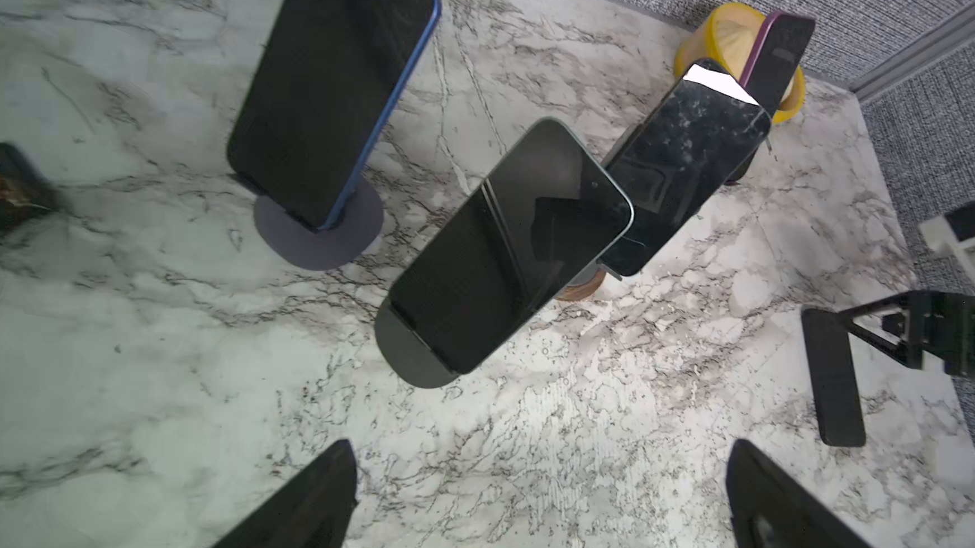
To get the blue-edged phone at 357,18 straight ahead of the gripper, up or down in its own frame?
up
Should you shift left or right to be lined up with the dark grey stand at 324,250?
left
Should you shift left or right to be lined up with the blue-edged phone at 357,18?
left
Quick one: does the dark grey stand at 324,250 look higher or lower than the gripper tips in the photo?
higher
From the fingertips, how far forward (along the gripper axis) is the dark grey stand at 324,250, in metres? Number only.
0.183
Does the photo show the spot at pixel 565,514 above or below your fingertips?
below
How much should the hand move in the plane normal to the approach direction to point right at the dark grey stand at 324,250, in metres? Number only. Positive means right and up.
[-0.156, -0.041]
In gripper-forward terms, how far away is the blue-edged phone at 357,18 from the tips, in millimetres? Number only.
153
